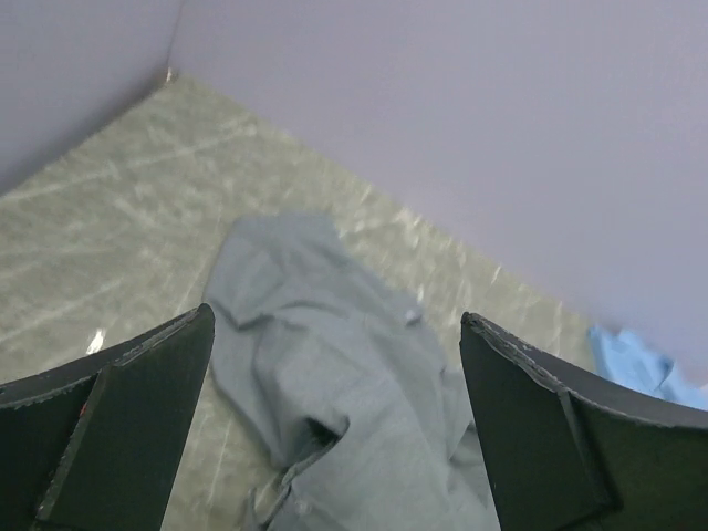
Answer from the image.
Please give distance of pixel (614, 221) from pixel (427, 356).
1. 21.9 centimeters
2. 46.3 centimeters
2.
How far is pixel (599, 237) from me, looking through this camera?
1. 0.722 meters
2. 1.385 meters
1.
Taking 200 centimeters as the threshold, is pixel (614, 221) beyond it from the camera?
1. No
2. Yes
1.
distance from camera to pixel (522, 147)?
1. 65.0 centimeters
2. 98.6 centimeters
1.
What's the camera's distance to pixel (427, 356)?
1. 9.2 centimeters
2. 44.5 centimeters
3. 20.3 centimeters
2.
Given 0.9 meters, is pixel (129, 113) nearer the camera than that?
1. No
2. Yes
2.
